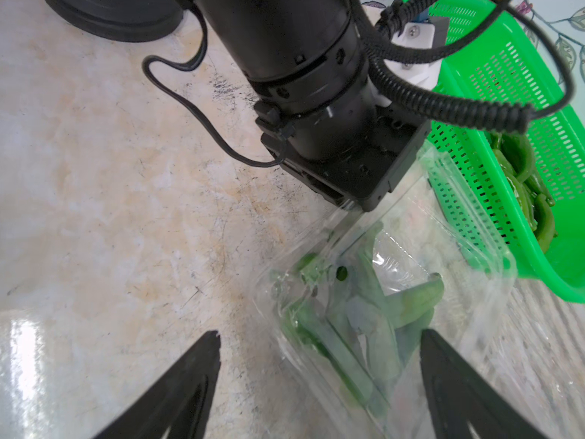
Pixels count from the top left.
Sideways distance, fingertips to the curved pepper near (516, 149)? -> 25.9 centimetres to the right
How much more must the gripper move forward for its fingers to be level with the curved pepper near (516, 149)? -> 26.8 centimetres
